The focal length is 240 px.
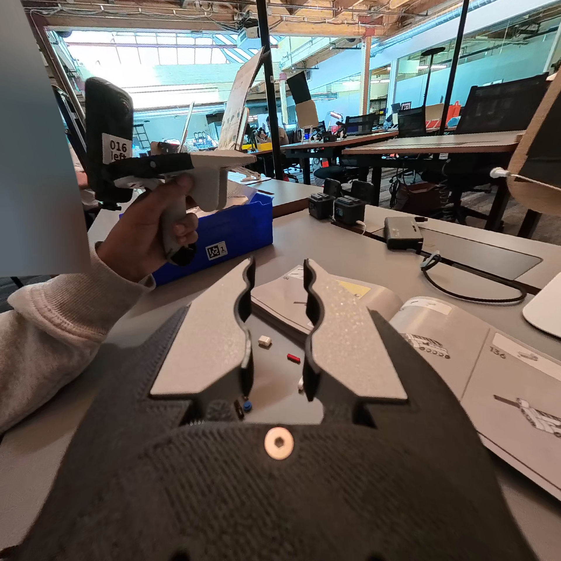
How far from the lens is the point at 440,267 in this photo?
0.38m

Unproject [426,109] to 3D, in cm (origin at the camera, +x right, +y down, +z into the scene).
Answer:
(217.3, -255.2, 351.2)

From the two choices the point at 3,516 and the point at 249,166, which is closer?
the point at 3,516

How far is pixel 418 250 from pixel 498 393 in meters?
0.28

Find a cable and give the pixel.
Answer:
(476, 300)

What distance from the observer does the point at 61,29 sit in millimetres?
3885

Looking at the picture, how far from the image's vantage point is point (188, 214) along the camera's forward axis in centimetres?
28.6

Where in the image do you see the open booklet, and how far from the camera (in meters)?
(455, 379), 0.194 meters

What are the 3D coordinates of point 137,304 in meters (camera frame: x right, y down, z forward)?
(-0.237, 0.040, 0.391)

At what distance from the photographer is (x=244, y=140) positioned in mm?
4567

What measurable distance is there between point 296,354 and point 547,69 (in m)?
6.80

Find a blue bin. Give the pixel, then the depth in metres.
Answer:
[224, 233], 0.459 metres

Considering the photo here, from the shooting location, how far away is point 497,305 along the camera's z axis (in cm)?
29.3

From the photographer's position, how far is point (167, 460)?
0.05 metres

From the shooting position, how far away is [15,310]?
238mm

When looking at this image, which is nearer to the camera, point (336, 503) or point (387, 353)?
point (336, 503)

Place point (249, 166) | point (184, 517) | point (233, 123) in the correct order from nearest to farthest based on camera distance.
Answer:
point (184, 517) → point (233, 123) → point (249, 166)

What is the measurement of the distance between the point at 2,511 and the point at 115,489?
10.14 inches

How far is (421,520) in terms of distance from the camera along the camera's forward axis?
4.0cm

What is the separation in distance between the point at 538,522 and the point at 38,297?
16.42 inches
